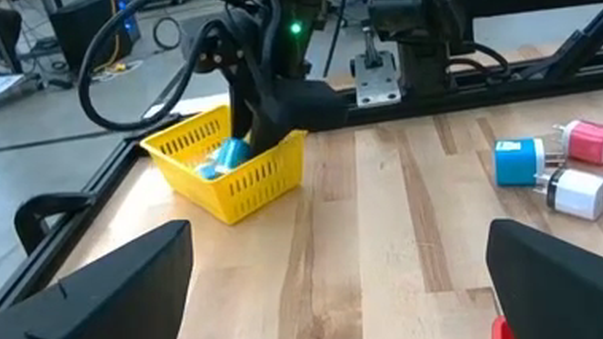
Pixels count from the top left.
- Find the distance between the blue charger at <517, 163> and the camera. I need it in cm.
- Approx. 41.5cm
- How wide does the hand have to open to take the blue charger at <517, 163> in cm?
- Approx. 3.7cm
